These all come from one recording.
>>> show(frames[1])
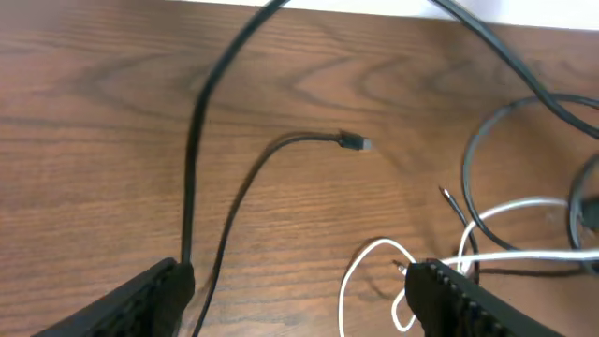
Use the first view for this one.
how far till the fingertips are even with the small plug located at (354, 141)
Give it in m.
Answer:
Roughly 0.258 m ahead of the tips.
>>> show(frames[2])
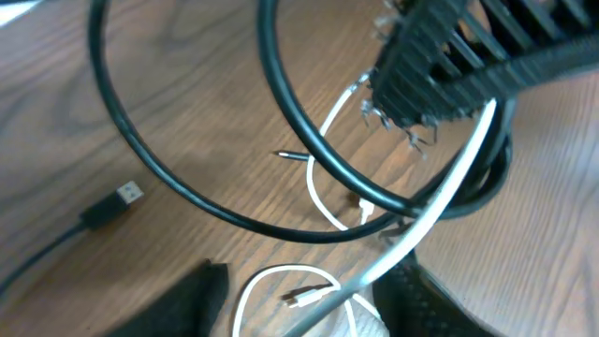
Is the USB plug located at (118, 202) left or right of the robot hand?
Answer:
Left!
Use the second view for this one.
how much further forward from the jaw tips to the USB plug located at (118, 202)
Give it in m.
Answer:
0.111 m from the fingertips.
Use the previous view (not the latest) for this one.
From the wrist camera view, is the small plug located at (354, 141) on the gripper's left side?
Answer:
No.
